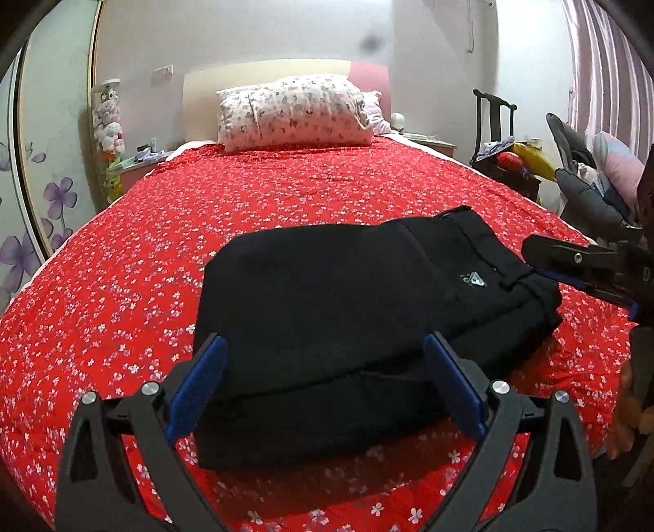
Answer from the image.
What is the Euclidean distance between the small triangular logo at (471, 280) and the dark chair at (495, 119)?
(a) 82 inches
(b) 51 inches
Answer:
a
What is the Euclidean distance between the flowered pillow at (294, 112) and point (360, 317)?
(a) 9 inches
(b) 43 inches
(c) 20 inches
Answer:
b
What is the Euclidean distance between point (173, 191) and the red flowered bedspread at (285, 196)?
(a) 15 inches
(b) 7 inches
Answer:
a
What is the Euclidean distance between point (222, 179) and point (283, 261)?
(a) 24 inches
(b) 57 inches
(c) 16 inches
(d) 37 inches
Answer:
a
